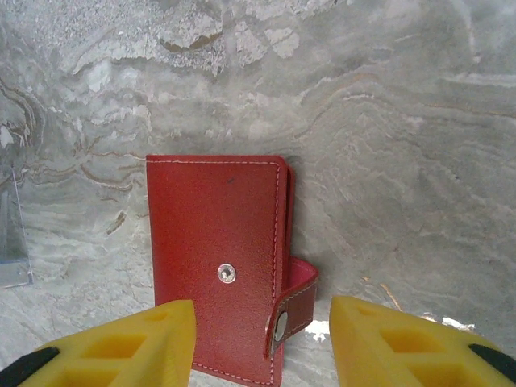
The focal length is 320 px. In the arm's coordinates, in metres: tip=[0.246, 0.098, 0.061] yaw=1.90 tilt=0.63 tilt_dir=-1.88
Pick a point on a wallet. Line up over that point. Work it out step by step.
Wallet: at (221, 210)
Going straight down, the gripper lands at: (293, 288)
Error right in the picture ≈ -0.038 m
Error up in the picture ≈ 0.025 m
Picture right, in the arm's axes = (cos(yaw), sin(yaw)) = (cos(1.90), sin(1.90)) = (-0.323, 0.946)
Picture up, in the arm's axes = (-sin(yaw), cos(yaw)) = (-0.946, -0.323)
Move = error right × picture right + error up × picture up = -0.038 × (-0.323, 0.946) + 0.025 × (-0.946, -0.323) = (-0.011, -0.044) m
New position = tip + move = (0.246, 0.098) + (-0.011, -0.044) = (0.235, 0.054) m
Length of the move = √((-0.011)² + (-0.044)²) = 0.045 m
Lined up to begin with (within 0.02 m)? 0.045 ≥ 0.02, so no
